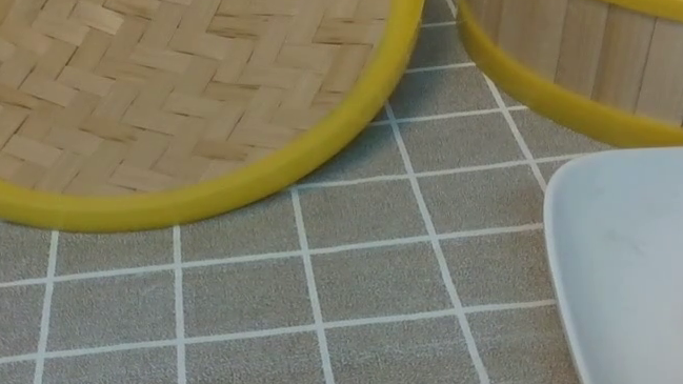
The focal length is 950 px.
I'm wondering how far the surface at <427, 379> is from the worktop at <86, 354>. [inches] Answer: 4.4 inches
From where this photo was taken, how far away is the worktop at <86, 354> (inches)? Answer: 12.2 inches
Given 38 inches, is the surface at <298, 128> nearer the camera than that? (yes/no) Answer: yes
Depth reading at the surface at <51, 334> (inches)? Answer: 12.5 inches
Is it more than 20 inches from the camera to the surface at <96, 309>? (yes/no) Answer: no
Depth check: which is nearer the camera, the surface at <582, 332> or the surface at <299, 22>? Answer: the surface at <582, 332>
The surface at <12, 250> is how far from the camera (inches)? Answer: 13.8 inches
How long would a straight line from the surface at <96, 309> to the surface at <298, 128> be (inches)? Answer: 4.5 inches
